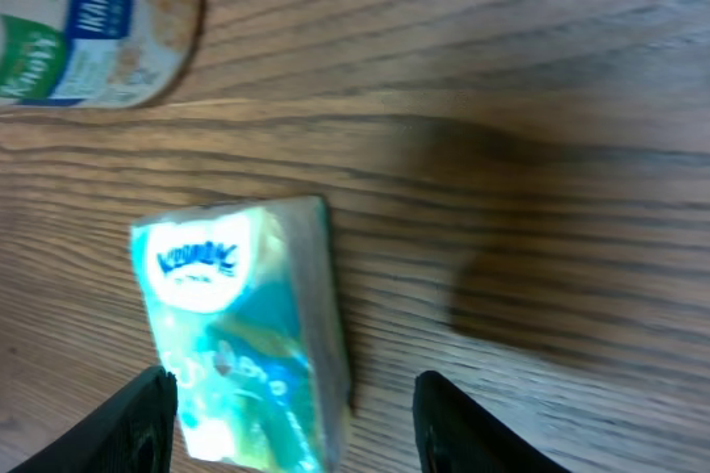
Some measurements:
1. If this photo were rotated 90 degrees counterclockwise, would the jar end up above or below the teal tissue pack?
below
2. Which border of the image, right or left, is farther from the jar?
right
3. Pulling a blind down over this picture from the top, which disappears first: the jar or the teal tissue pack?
the jar
